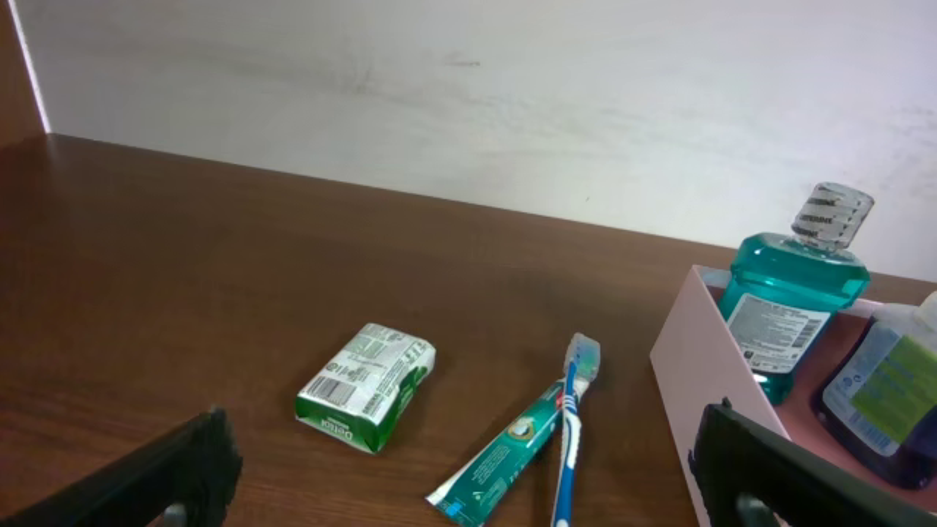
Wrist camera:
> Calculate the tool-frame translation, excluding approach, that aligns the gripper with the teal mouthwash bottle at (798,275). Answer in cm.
21.4 cm right, 6.9 cm down.
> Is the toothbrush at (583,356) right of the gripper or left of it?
Right.
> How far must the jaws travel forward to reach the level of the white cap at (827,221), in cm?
Approx. 19.9 cm.
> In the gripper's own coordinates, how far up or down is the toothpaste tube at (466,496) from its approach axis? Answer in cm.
15.4 cm down.
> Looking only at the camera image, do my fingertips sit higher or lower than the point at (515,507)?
Higher.
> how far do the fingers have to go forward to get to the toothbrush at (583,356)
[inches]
Approx. 8.2 in.
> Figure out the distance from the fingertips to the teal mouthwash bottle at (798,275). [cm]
Approx. 30.1 cm.
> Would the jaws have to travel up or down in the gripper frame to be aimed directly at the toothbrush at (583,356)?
Down.
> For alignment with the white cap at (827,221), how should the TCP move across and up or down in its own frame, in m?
0.219 m right, 0.031 m down.
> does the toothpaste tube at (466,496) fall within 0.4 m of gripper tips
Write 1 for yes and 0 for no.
1
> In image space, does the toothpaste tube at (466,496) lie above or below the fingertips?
Below.
